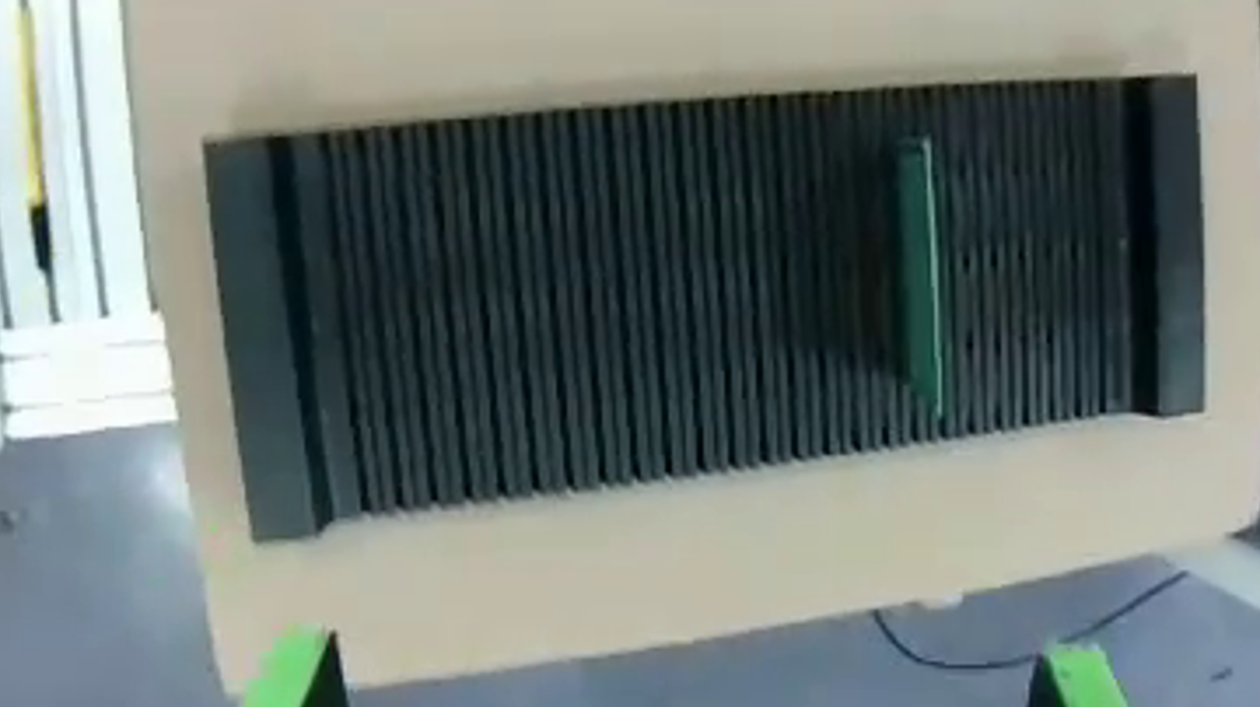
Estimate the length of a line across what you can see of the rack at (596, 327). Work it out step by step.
Real size ≈ 17.5 cm
Opposite edges: (698, 98), (733, 470)
Size in pixels = sqrt((733 - 698)^2 + (470 - 98)^2) = 374 px
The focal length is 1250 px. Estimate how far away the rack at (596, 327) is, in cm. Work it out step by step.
Depth = focal length * real size / size in pixels = 1250 * 17.5 / 374 = 58.5 cm
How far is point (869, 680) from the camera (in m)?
1.656
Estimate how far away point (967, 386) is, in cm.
61.3
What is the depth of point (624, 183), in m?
0.562
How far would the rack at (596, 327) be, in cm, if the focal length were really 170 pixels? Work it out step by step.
Depth = focal length * real size / size in pixels = 170 * 17.5 / 374 = 8.0 cm
